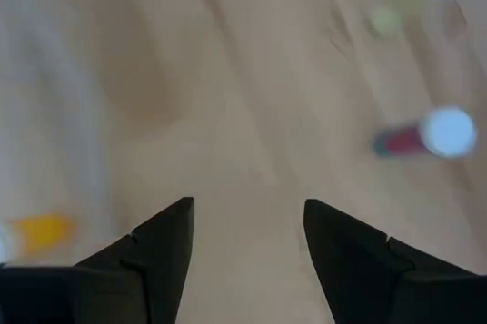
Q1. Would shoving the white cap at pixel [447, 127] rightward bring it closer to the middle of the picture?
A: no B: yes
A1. A

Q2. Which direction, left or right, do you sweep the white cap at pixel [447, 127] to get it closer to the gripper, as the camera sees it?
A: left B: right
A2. A

